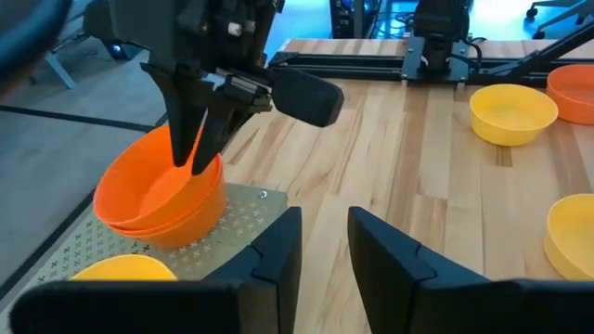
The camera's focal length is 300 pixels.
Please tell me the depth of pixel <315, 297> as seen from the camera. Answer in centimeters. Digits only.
37.9
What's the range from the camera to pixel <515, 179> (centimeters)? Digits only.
44.3
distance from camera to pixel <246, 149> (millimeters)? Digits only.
587
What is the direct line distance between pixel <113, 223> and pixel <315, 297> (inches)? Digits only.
9.7
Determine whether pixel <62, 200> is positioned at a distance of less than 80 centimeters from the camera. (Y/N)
N.
